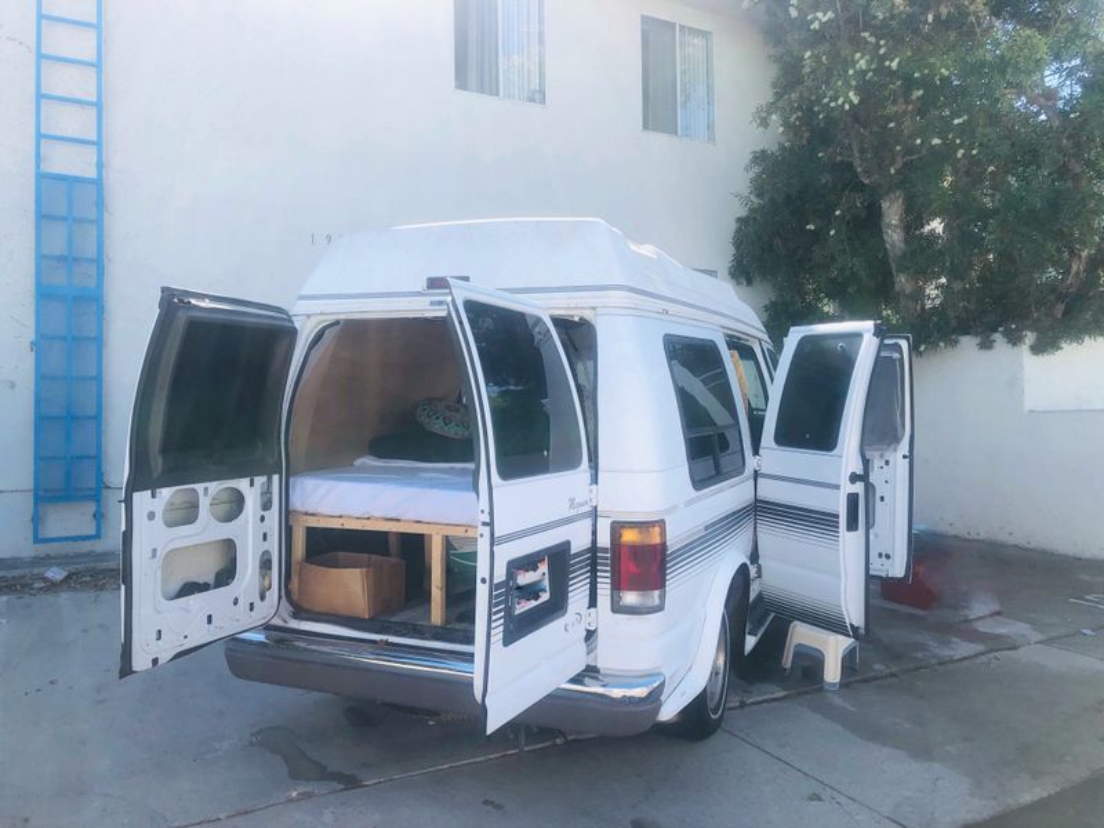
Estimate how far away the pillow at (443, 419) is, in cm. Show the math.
Edges: (414, 418), (470, 418)
Real size: about 32.7 cm
Size in pixels = 470 - 414 = 56 px
Focal length: about 910 px
Distance = focal length * real size / size in pixels = 910 * 32.7 / 56 = 531.4 cm
